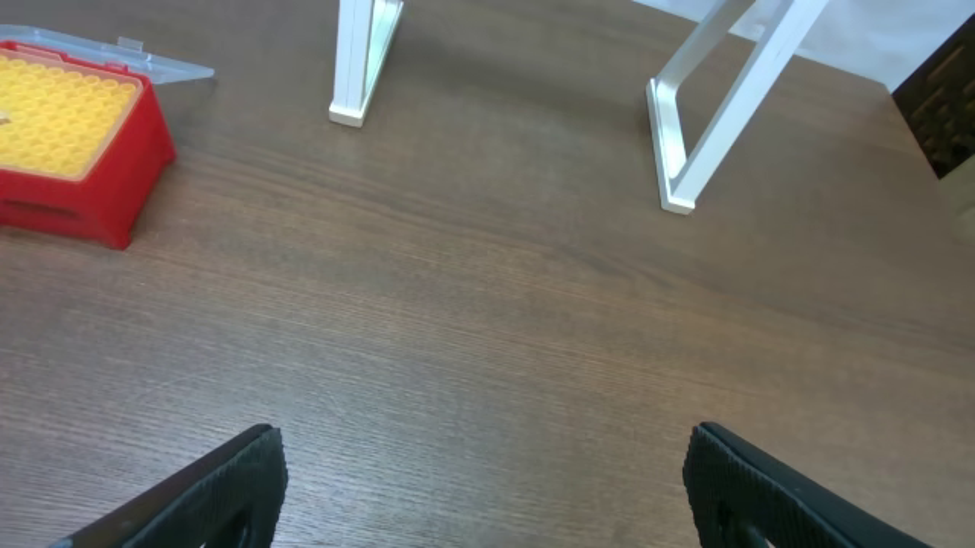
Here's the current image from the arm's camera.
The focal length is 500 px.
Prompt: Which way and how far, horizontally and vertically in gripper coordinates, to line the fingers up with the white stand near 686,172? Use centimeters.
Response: right 15.7 centimetres, then down 4.3 centimetres

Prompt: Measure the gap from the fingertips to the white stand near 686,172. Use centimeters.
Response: 36.5 centimetres

